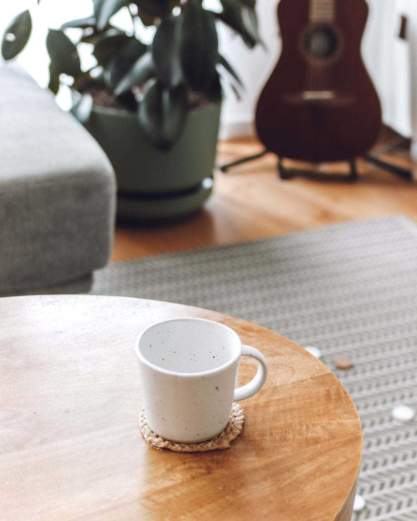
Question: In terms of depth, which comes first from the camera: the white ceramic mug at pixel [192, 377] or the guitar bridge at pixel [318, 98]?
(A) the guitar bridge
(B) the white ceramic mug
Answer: B

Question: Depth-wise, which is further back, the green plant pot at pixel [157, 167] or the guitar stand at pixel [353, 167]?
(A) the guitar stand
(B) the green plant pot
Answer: A

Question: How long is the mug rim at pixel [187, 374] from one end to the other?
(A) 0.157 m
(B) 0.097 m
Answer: B

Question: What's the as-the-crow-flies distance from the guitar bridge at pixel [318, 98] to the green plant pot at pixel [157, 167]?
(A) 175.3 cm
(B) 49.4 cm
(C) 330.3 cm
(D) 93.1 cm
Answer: B

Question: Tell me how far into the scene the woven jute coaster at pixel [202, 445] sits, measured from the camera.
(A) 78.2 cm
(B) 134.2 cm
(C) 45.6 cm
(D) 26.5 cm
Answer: A

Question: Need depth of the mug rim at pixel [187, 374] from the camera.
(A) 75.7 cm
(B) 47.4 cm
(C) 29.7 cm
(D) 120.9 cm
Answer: A

